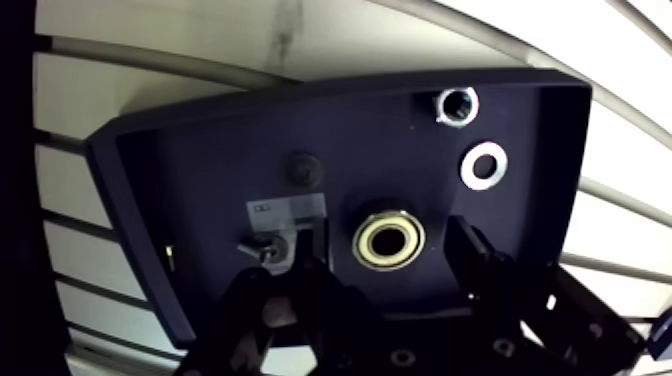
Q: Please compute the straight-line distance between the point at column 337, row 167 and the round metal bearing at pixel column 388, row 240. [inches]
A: 1.7 in.
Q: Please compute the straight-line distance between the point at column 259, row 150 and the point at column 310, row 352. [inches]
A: 5.7 in.
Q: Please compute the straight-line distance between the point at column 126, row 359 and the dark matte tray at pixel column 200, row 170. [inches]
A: 7.3 in.
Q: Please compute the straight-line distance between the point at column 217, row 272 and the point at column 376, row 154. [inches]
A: 4.0 in.
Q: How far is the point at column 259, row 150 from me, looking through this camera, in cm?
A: 16.2 cm.
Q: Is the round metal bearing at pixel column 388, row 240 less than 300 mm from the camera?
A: Yep.
